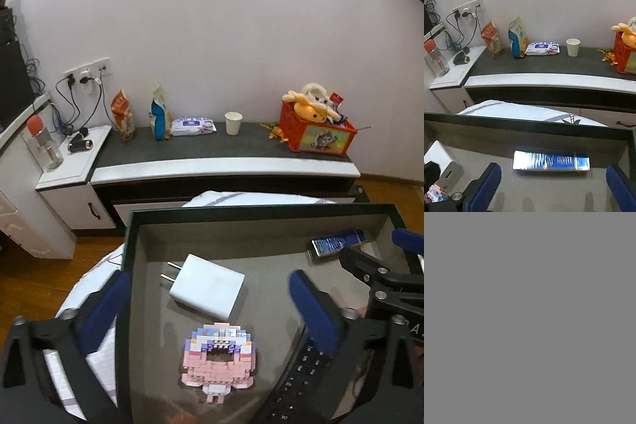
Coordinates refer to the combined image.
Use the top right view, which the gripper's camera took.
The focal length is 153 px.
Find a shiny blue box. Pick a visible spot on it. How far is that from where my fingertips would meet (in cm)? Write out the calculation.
Where the fingertips would meet: pixel (553, 167), depth ≈ 12.9 cm
Shiny blue box: pixel (550, 160), depth ≈ 15.6 cm
Forward = object depth - fingertip depth = 15.6 - 12.9 = 2.7 cm
Right of the fingertips ≈ -0.3 cm
Down from the fingertips ≈ 0.0 cm
Straight-line distance = √(forward² + right² + down²) = √(2.7² + (-0.3)² + 0.0²) = 2.7 cm
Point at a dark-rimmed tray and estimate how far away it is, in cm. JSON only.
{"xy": [518, 123], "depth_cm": 14.0}
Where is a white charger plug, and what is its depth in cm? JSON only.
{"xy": [436, 155], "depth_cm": 15.2}
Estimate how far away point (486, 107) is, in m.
0.222
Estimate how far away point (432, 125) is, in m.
0.170
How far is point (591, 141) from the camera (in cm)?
14.3
